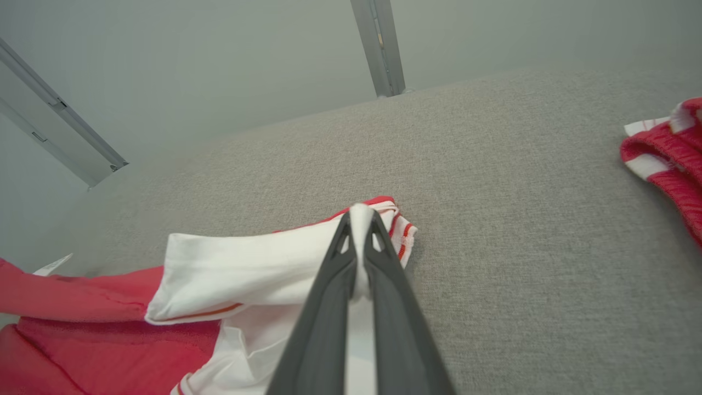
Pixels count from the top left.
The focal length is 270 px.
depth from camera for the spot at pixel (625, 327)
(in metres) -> 0.126 metres.
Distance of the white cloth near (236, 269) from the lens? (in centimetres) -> 13.0 centimetres.
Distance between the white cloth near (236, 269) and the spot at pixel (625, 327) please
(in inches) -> 7.6 inches.
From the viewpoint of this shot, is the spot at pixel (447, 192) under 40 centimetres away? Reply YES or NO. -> YES.
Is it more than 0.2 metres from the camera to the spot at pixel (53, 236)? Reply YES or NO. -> YES.
